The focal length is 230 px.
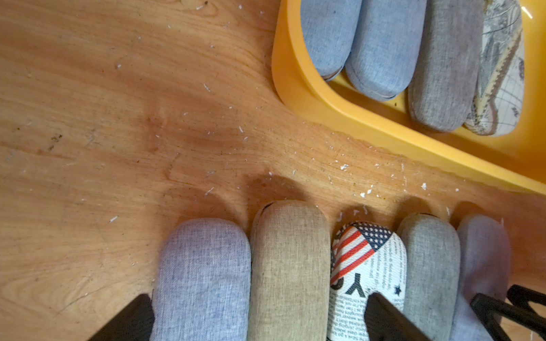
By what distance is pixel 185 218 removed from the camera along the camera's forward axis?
16.8cm

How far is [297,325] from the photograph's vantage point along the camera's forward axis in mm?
158

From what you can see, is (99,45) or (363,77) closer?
(99,45)

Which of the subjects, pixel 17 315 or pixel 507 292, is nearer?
pixel 17 315

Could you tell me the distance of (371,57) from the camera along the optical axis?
18.8 centimetres

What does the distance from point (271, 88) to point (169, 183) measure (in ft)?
0.362

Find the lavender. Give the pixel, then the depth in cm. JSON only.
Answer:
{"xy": [201, 296], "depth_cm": 13.8}

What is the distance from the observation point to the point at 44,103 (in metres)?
0.138

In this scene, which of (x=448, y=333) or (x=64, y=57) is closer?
(x=64, y=57)

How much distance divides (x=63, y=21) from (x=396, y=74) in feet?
0.807

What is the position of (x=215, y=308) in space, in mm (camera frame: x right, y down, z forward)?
(-37, 83, 142)

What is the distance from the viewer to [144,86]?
0.527 feet

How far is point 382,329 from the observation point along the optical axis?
0.270ft

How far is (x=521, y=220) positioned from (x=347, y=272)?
0.288m

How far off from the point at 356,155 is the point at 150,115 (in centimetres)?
18.2

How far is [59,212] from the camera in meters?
0.139

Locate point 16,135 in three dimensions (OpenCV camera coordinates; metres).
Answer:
(-0.162, -0.021, 0.132)

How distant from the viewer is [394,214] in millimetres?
240
